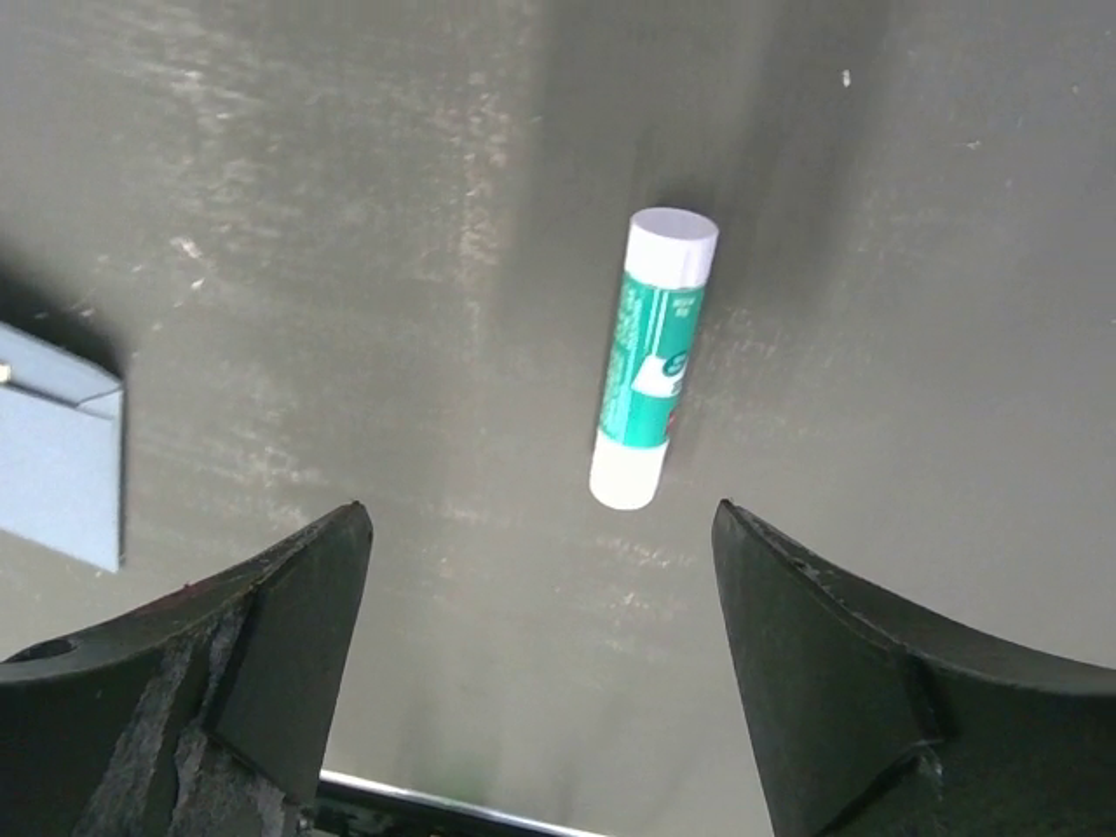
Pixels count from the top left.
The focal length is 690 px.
Width-wise, the small translucent white cap located at (672, 243) comes in at 0.019 meters.
Between the small translucent white cap located at (672, 243) and the blue-grey envelope located at (60, 401), the more distant from the lens is the blue-grey envelope.
